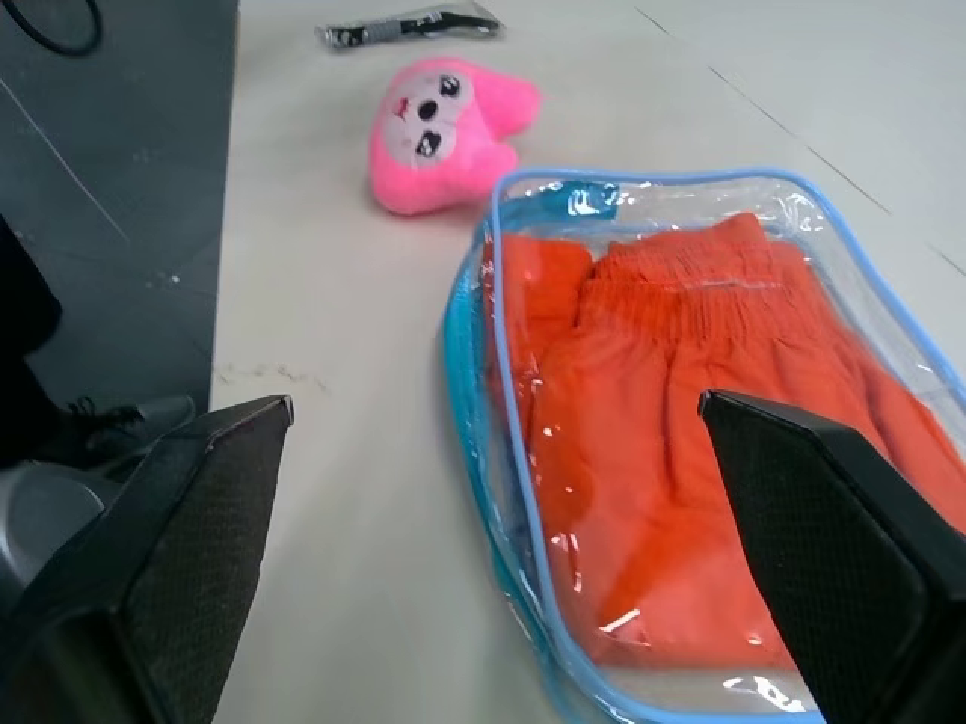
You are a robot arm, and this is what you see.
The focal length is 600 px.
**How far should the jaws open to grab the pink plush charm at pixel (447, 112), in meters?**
0.083 m

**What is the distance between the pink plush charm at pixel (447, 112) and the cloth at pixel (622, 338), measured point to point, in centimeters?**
15.5 cm

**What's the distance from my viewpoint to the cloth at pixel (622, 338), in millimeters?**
248 mm

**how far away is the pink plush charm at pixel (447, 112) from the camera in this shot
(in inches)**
12.3 in

